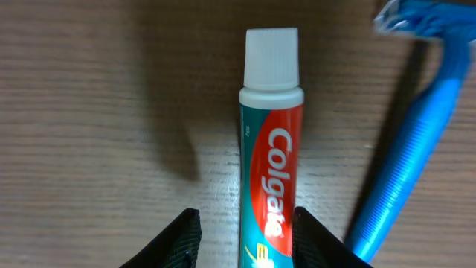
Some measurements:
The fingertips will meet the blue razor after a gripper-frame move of six centimetres to the right, seven centimetres up and one centimetre forward.
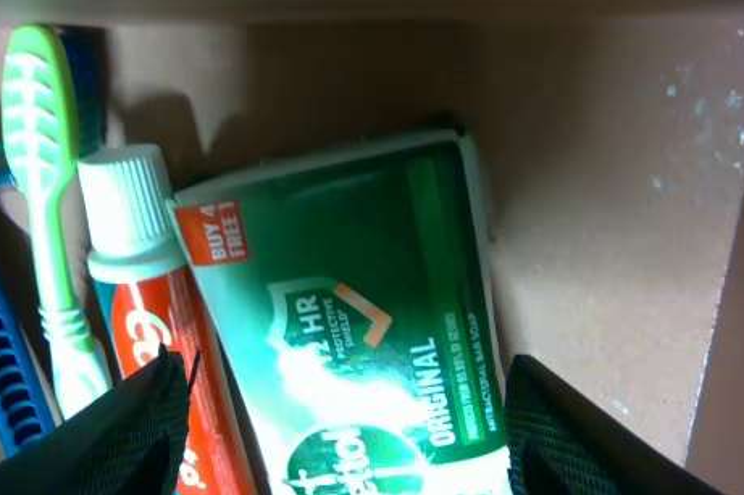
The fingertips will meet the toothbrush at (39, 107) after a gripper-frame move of six centimetres to the left, five centimetres up and two centimetres forward.
